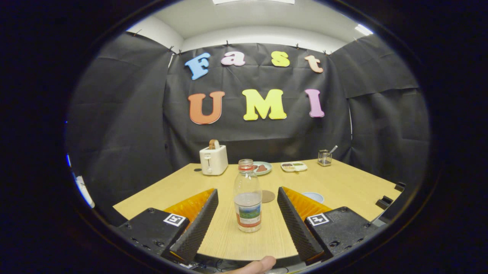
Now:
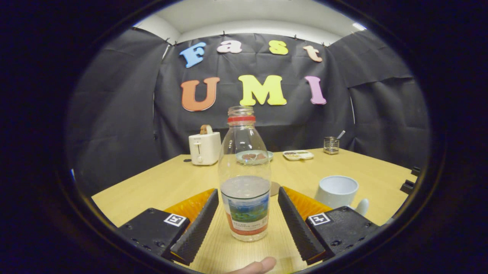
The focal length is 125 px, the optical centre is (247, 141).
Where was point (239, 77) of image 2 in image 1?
[243, 92]
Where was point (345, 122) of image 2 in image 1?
[342, 133]
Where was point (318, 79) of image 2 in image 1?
[317, 92]
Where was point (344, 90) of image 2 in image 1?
[343, 100]
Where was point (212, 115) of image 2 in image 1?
[219, 128]
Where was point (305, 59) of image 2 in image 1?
[306, 71]
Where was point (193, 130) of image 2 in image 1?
[201, 141]
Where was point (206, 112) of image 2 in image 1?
[213, 125]
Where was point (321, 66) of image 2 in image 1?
[322, 76]
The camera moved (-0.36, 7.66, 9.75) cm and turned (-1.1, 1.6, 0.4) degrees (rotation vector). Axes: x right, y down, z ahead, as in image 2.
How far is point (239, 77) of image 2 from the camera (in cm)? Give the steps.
Same point in image 1: (243, 92)
Lens distortion: too large to triangulate
Estimated depth ≈ 81.7 cm
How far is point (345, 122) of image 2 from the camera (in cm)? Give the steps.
Same point in image 1: (342, 133)
Lens distortion: too large to triangulate
Estimated depth ≈ 83.4 cm
